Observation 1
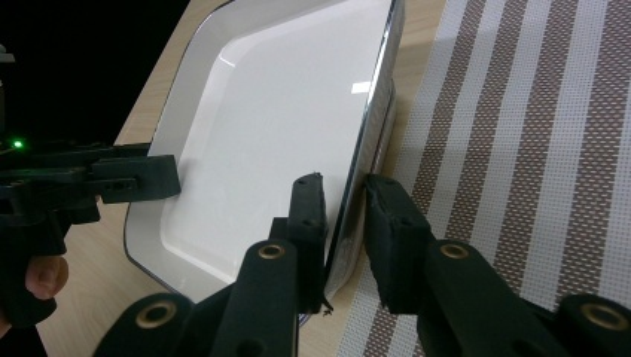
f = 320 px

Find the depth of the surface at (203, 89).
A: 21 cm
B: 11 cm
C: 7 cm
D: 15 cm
A
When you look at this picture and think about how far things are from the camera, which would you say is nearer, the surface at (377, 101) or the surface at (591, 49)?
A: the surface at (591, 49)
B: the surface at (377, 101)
B
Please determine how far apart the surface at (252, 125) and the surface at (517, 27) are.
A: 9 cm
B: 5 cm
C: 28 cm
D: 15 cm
D
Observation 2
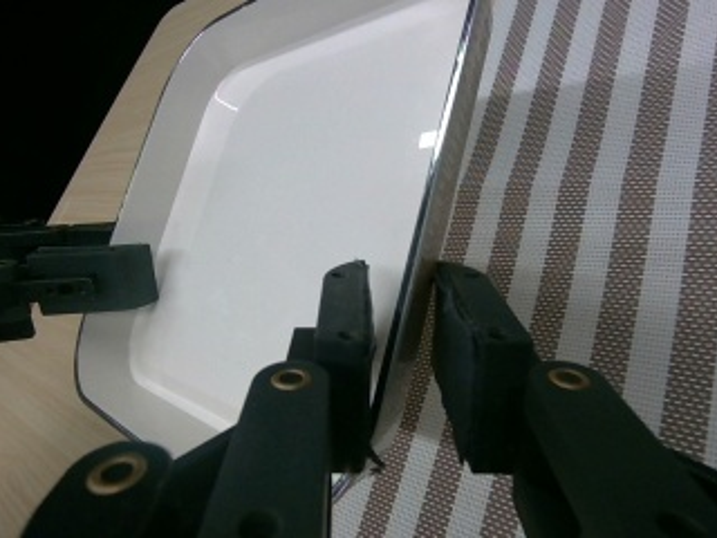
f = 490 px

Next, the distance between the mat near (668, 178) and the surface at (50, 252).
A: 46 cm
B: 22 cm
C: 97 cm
B
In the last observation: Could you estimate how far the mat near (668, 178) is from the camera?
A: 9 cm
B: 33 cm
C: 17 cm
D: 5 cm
C
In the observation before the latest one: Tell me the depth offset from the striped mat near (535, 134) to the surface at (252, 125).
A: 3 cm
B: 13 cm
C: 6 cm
A
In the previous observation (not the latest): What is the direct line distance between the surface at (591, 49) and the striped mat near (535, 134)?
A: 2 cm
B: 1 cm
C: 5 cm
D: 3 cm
C
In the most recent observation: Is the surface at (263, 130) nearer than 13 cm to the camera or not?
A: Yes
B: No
B
